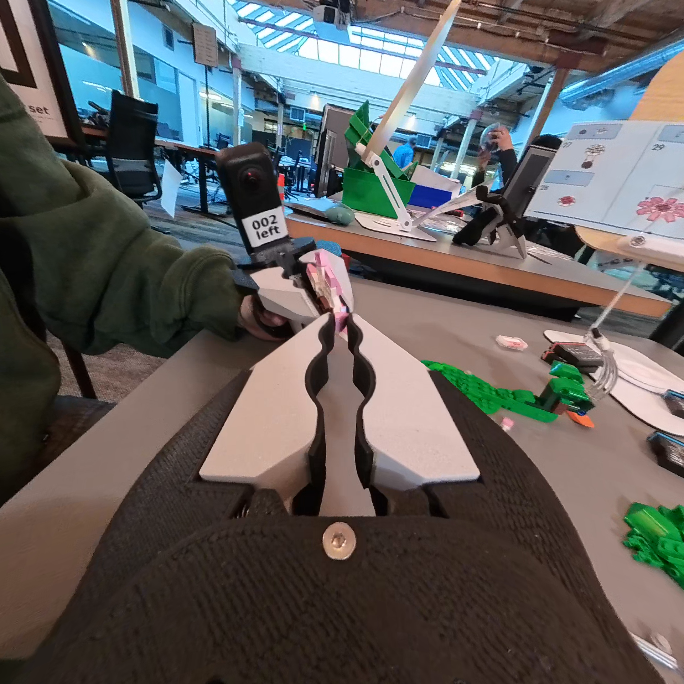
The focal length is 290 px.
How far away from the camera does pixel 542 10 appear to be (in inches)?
164.26

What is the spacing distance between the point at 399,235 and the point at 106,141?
90.22 inches

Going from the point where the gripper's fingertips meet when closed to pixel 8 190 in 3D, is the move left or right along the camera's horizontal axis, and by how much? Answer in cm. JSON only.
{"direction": "left", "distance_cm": 28.3}

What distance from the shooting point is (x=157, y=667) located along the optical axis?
0.04 metres

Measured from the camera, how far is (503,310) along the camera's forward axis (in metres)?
0.55

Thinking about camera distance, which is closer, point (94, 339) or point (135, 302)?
point (135, 302)

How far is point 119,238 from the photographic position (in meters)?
0.30

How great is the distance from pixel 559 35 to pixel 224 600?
23.456ft

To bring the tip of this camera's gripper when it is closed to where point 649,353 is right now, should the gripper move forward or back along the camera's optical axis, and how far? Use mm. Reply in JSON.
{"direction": "forward", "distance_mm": 342}

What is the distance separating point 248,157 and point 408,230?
0.46 metres

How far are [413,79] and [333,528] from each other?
2.091 feet

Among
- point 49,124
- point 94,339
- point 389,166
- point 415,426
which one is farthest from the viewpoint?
point 389,166

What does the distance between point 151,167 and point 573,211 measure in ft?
9.72

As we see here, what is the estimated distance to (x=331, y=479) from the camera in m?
0.19

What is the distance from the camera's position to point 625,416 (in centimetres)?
32.0

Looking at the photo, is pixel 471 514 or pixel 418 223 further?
pixel 418 223

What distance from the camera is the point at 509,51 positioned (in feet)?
14.76

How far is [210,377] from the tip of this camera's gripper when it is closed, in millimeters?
159

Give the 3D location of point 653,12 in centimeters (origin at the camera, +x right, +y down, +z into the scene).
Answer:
(412.7, -437.3, 380.6)

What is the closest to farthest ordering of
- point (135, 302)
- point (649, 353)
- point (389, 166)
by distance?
point (135, 302) → point (649, 353) → point (389, 166)

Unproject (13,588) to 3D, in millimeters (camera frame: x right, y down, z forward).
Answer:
(-140, 105, 122)

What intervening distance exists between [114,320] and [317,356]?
1.058ft

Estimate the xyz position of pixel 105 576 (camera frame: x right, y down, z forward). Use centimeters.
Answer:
(-4.1, 4.0, 4.9)

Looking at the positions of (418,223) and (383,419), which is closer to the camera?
(383,419)

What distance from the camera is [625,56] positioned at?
4.37m

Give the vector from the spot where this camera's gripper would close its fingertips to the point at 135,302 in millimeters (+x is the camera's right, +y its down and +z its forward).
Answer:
(-229, -30, 165)

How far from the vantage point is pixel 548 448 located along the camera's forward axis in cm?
25.4
